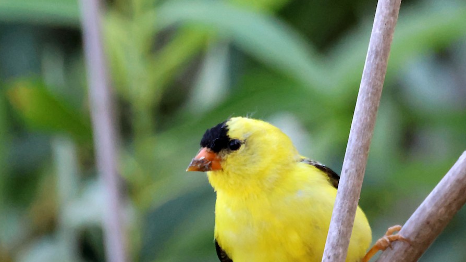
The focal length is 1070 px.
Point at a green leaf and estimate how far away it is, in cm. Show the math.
Position in the image: (248, 34)
Edges: (170, 0), (323, 76)
Size in pixels = √((323 − 170)² + (76 − 0)²) = 171 px
Real size ≈ 7.0 cm
Depth = focal length × real size ÷ size in pixels = 1070 × 7.0 ÷ 171 = 43.8 cm
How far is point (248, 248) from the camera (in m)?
0.325
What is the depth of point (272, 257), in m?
0.323
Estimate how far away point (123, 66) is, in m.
0.475
